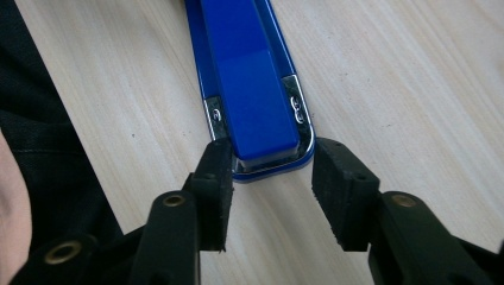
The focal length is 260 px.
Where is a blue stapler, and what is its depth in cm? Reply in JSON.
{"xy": [254, 103], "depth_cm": 10.0}
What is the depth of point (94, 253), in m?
0.06
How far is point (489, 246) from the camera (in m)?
0.14
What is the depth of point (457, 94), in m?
0.15
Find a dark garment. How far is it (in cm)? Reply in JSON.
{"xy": [70, 208], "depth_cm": 19.3}
